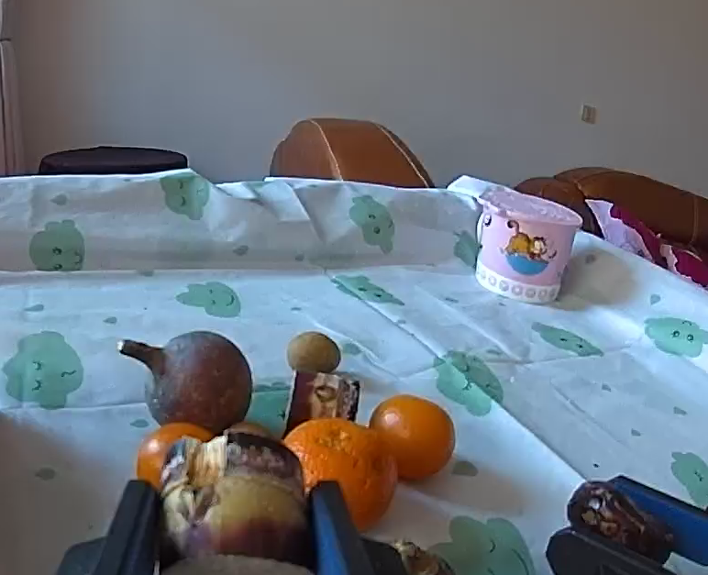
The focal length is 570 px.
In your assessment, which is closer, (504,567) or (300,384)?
(504,567)

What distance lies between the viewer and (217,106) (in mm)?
2400

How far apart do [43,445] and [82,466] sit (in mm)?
23

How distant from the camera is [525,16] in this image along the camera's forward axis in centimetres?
251.2

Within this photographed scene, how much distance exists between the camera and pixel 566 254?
1.636 feet

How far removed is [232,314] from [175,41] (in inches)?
90.85

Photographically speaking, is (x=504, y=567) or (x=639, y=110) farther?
(x=639, y=110)

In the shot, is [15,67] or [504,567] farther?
[15,67]

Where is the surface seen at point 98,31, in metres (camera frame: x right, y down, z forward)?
(-1.075, -1.197, 2.157)

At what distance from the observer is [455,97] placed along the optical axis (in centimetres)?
259.2

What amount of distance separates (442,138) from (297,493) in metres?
2.698

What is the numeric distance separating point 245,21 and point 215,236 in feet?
7.248

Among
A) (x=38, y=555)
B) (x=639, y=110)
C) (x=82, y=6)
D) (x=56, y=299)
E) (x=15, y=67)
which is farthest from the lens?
(x=639, y=110)

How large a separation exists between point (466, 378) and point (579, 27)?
114.65 inches

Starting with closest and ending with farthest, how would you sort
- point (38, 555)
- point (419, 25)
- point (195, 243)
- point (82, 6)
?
point (38, 555) → point (195, 243) → point (82, 6) → point (419, 25)

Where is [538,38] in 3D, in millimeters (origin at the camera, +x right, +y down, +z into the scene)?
(988, -1261, 2560)

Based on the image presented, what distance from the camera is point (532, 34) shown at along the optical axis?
8.360 ft

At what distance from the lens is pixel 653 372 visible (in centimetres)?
40.0

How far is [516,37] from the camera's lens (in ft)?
8.330

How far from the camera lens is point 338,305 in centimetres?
40.3

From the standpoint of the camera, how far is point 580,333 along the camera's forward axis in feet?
1.484

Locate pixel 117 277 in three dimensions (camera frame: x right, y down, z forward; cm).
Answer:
(-17.4, -1.0, 39.0)

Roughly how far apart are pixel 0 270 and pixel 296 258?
9.54 inches
